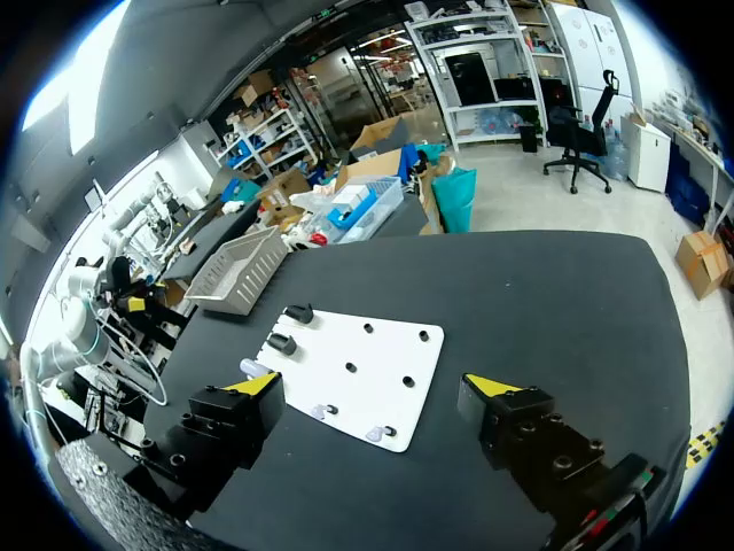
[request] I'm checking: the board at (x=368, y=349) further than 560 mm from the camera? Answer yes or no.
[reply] no
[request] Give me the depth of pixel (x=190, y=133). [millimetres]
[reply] 3109 mm
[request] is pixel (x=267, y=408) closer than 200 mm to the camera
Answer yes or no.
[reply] yes
